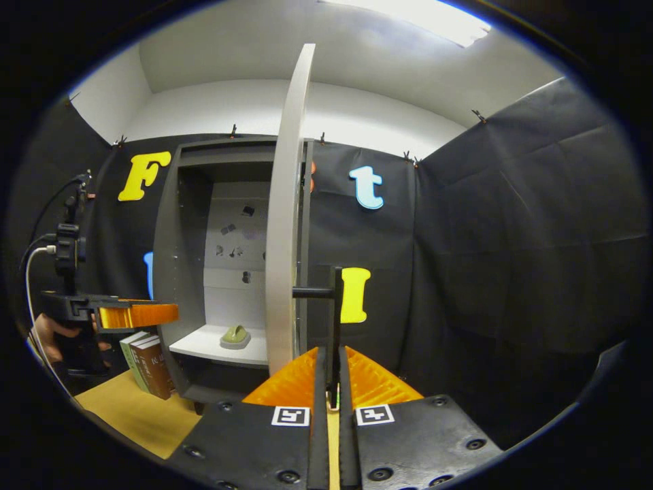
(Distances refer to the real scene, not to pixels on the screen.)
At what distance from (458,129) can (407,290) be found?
2147 millimetres

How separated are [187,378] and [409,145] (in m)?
1.737

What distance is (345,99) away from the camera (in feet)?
4.584

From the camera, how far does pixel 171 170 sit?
1.433 ft

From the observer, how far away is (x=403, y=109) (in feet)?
5.083

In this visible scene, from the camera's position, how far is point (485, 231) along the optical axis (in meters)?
0.676

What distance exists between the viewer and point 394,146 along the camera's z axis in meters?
1.218

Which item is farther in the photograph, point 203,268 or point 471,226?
point 471,226

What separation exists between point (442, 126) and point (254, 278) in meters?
2.248

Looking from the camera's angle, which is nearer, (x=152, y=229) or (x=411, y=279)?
(x=152, y=229)

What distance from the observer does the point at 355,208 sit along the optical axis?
3.321ft

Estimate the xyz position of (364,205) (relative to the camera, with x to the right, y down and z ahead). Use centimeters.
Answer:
(18.1, -21.7, 101.7)

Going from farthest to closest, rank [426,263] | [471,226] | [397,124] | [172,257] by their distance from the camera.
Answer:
[397,124] → [426,263] → [471,226] → [172,257]

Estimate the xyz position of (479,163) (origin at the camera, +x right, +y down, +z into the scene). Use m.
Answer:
(0.648, -0.396, 0.694)

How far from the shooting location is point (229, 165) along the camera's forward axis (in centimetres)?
50.2

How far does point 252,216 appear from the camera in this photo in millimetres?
698

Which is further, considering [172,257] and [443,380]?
[443,380]

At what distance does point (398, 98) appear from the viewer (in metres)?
1.791

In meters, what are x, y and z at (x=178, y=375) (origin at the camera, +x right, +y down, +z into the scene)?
(-0.391, 0.384, 0.371)

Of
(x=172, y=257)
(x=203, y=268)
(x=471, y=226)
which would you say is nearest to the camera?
(x=172, y=257)

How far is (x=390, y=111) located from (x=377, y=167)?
919 millimetres

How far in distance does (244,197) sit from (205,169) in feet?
0.677

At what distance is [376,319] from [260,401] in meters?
1.011
